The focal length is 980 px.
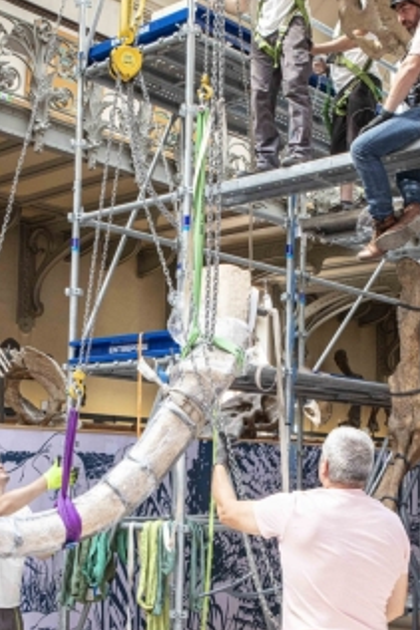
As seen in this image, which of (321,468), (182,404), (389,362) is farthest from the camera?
(389,362)

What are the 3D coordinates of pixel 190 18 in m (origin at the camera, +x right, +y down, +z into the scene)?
(-0.13, -1.94, 6.69)

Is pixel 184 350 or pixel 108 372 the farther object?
pixel 108 372

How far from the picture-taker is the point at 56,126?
12.7m

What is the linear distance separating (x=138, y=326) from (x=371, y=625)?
14.1 metres

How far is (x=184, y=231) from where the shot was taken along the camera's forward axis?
5.13 metres

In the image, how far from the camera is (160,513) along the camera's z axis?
28.4 ft

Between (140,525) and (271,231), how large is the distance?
945 centimetres

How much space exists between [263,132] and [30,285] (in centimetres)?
972

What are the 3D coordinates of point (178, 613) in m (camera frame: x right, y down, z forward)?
(-0.22, 2.10, 6.74)

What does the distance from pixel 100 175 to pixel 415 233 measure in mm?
8014

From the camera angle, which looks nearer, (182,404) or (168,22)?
(182,404)

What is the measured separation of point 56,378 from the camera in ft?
34.2

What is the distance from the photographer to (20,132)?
12.4 metres

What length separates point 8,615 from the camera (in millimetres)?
6343

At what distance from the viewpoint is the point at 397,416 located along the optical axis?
834cm

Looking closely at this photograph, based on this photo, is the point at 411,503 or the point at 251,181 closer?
the point at 251,181

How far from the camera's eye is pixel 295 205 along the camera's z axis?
8300 mm

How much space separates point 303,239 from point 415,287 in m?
1.08

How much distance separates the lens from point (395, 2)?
5.76m

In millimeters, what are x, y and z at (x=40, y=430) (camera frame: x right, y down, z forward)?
(-1424, 972, 8176)

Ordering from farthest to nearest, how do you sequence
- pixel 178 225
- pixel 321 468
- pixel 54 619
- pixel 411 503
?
pixel 411 503
pixel 54 619
pixel 178 225
pixel 321 468

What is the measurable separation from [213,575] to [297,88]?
184 inches
